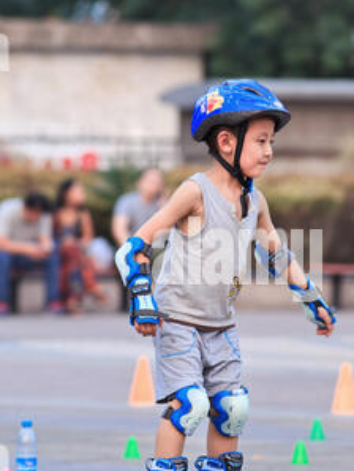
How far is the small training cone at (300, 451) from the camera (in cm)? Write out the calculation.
Edges: (300, 440), (300, 465)
Physical size ≈ 12.8 cm
Apparent size = 465 - 440 = 25 px
Focal length ≈ 2810 px
Depth = focal length × physical size / apparent size = 2810 × 12.8 / 25 = 1438.7 cm
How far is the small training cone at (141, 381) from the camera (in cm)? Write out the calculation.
Edges: (141, 355), (141, 407)
Physical size ≈ 34.9 cm
Apparent size = 407 - 355 = 52 px
Depth = focal length × physical size / apparent size = 2810 × 34.9 / 52 = 1885.9 cm
